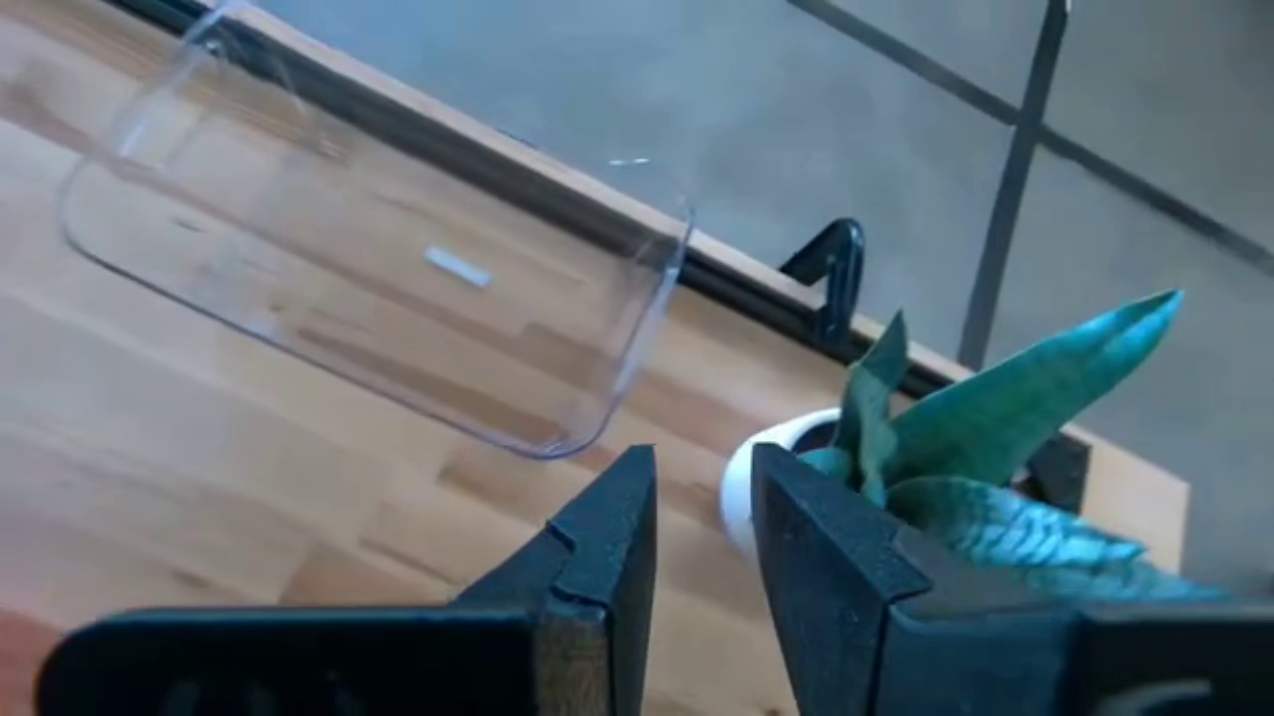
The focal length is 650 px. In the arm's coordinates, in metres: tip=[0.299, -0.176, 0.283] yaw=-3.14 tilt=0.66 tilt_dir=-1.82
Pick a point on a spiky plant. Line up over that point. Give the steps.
Spiky plant: at (930, 460)
Where the gripper would land: (573, 523)
Error right in the image ≈ 0.159 m
Error up in the image ≈ 0.028 m
Image right, in the arm's axes = (cos(yaw), sin(yaw)) = (cos(-3.14), sin(-3.14)) = (-1.000, -0.002)
Image up, in the arm's axes = (-sin(yaw), cos(yaw)) = (0.002, -1.000)
Move = error right · image right + error up · image up = 0.159 · (-1.000, -0.002) + 0.028 · (0.002, -1.000) = (-0.159, -0.028) m
New position = tip + move = (0.299, -0.176) + (-0.159, -0.028) = (0.140, -0.204) m
Length of the move = √((-0.159)² + (-0.028)²) = 0.161 m
Lined up to begin with (within 0.02 m)? 0.161 ≥ 0.02, so no
